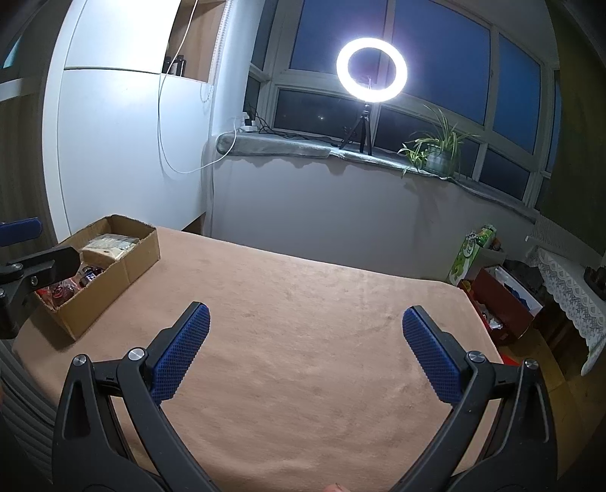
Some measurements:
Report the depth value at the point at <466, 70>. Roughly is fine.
42 in
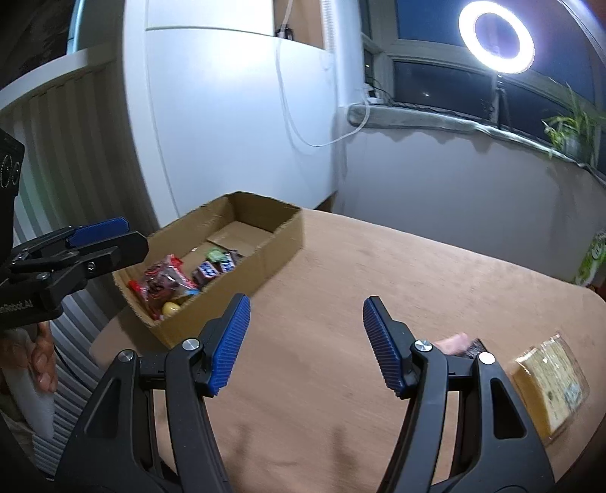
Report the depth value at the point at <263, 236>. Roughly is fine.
15 in
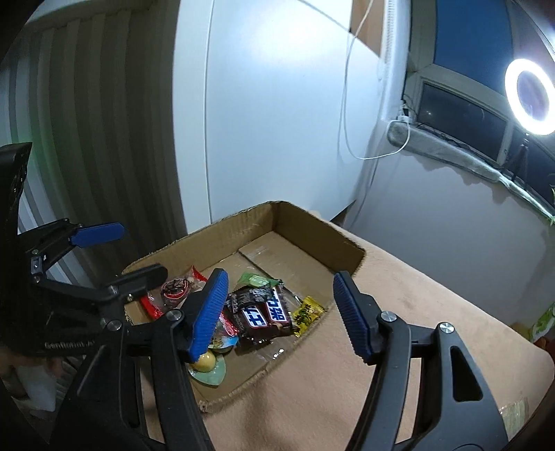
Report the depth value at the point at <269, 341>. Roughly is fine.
8 in
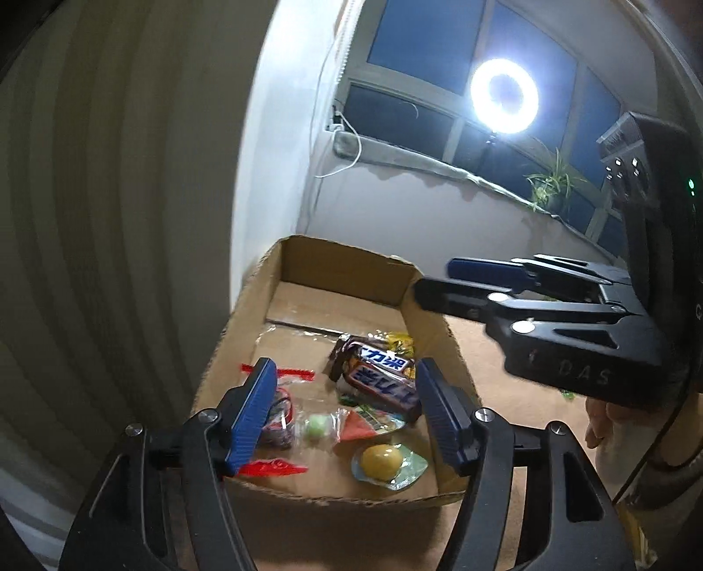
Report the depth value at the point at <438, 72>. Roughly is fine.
43 in
